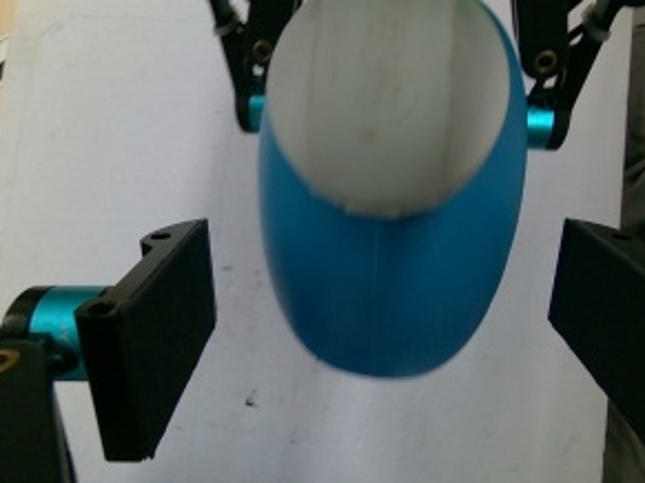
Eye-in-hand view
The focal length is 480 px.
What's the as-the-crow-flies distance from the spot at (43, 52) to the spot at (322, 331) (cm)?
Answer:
43.2 cm
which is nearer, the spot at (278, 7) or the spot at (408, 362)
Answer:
the spot at (408, 362)
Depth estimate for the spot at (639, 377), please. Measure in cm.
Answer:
8.0 cm
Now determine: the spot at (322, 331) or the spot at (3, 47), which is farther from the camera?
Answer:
the spot at (3, 47)
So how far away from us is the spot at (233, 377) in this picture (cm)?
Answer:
36.8 cm
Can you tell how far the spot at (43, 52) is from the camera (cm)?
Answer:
41.2 cm
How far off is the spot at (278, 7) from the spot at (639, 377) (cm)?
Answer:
10.9 cm
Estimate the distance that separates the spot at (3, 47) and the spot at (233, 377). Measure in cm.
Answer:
35.9 cm
